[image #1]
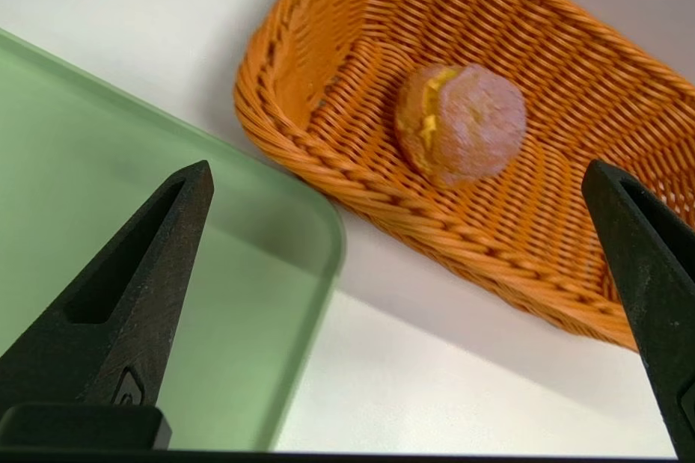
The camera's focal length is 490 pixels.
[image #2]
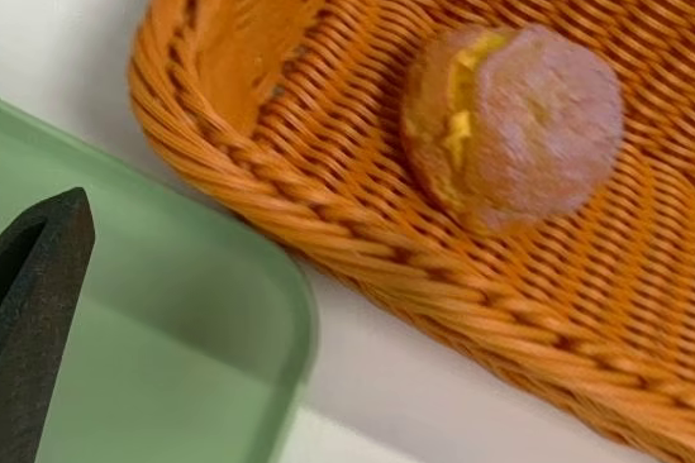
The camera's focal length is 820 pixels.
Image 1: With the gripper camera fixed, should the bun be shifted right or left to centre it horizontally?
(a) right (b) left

b

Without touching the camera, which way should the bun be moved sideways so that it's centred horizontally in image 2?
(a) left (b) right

a

